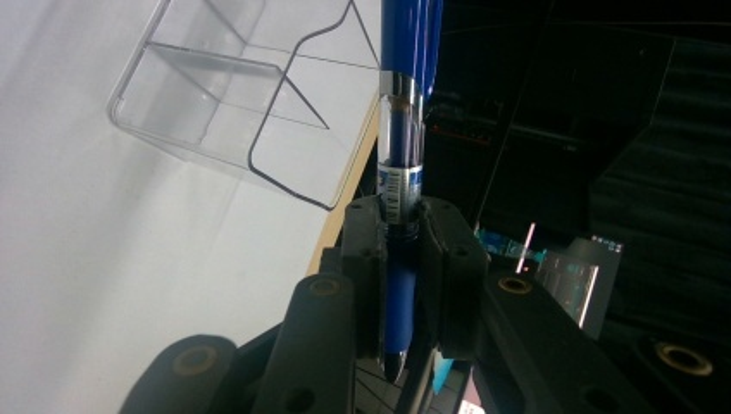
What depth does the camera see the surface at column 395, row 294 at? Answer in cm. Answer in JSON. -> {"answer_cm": 11}
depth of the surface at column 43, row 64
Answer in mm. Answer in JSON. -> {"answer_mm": 147}
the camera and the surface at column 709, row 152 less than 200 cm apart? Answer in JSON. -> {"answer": false}
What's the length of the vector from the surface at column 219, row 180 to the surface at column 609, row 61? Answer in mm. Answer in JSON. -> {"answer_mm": 2179}
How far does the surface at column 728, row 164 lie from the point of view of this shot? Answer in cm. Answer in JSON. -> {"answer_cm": 247}
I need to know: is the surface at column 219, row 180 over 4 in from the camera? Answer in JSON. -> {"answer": true}
